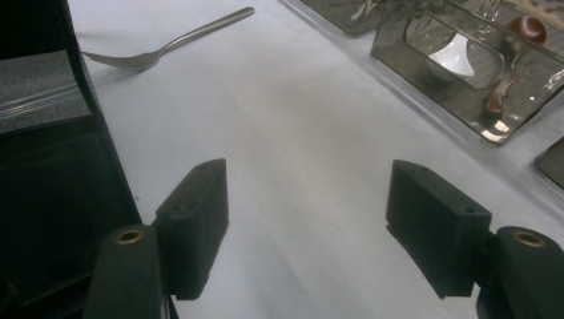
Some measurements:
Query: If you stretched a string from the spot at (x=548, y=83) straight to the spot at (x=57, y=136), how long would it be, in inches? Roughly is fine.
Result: 17
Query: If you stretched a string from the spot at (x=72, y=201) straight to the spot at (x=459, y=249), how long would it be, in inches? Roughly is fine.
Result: 11
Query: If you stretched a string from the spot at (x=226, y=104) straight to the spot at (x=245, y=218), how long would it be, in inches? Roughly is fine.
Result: 4
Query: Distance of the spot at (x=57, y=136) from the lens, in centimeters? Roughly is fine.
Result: 32
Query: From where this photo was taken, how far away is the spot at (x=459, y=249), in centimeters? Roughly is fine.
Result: 7
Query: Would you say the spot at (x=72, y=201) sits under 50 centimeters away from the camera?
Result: Yes.
